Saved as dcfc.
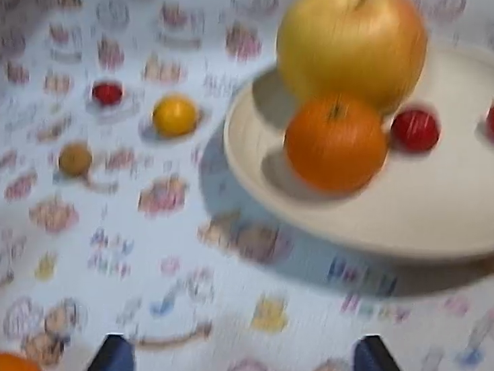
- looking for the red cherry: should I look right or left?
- Right.
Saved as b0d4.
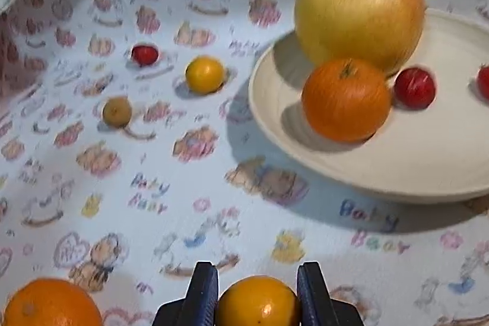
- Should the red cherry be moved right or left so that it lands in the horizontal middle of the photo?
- Right.
